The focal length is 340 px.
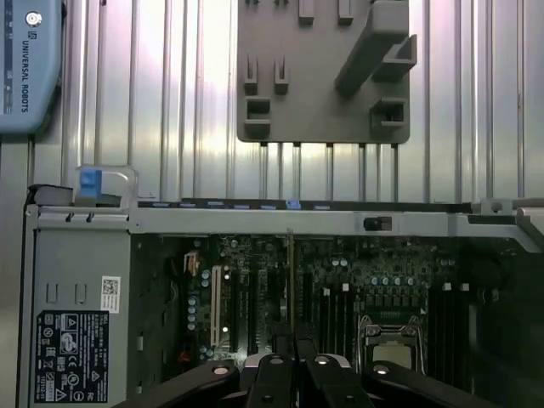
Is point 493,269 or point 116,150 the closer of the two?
point 493,269

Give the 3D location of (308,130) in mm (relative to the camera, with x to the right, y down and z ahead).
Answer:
(46, -93, 401)

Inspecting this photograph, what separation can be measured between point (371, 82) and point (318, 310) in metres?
0.276

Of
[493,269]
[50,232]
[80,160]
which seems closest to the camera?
[50,232]

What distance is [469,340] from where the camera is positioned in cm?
38.1

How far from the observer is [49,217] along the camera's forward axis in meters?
0.229

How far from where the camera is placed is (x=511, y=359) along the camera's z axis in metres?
0.318

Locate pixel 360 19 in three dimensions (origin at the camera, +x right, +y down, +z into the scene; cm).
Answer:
(10.9, -23.0, 40.4)

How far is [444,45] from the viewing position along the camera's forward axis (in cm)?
41.3

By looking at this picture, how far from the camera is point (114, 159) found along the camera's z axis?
0.400m

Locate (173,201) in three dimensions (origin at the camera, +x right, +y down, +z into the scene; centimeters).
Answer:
(-11.5, -0.9, 40.0)

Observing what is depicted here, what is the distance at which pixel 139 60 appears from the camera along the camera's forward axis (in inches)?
15.89

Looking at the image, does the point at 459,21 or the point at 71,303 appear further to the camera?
the point at 459,21

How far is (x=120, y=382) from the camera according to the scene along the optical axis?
232mm

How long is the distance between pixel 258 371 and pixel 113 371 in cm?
17.4

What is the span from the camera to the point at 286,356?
12.2cm

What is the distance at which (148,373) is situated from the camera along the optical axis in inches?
10.92

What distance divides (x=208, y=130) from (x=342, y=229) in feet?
0.778

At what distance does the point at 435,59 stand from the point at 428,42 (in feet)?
0.079

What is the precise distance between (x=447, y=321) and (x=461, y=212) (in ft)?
0.413

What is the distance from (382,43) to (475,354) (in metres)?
0.344

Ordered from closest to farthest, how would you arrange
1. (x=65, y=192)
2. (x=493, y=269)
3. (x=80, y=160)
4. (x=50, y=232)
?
(x=50, y=232) → (x=65, y=192) → (x=493, y=269) → (x=80, y=160)

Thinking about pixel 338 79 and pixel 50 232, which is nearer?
pixel 50 232
